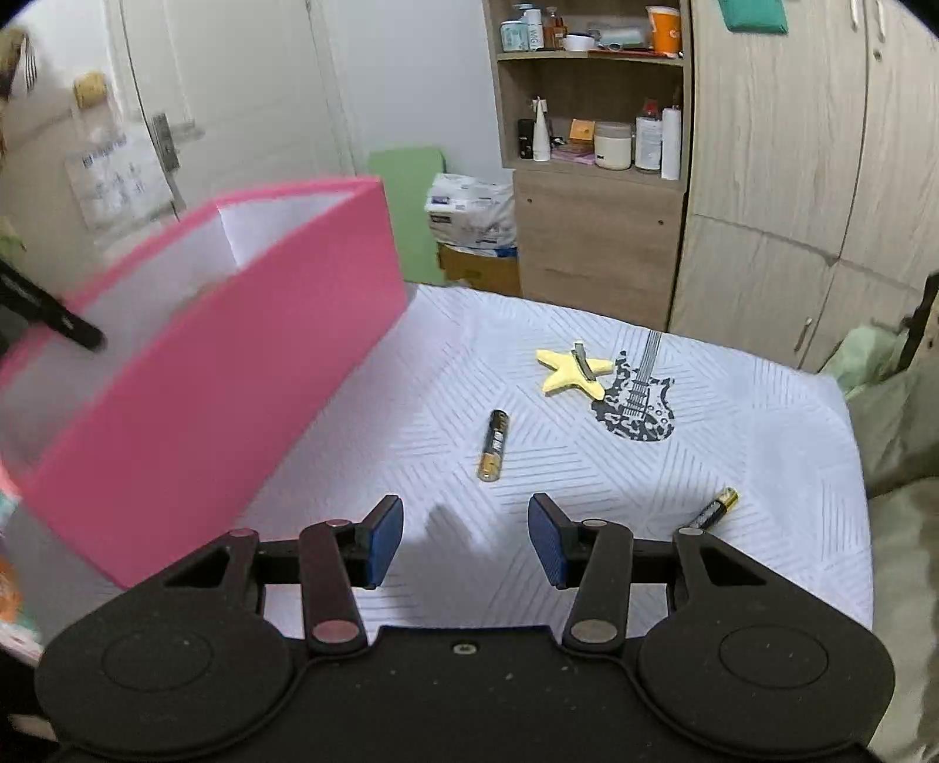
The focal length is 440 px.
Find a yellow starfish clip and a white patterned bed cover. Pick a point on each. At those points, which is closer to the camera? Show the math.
Yellow starfish clip: pixel (573, 370), depth ≈ 25.8 cm
White patterned bed cover: pixel (734, 423), depth ≈ 22.4 cm
Compare the depths: 22.4 < 25.8
Closer to the camera: white patterned bed cover
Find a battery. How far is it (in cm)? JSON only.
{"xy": [493, 445], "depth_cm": 22.9}
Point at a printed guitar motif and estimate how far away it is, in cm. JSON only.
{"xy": [637, 394], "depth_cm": 25.1}
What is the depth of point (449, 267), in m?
1.53
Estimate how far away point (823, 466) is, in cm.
18.8
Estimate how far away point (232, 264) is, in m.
0.38
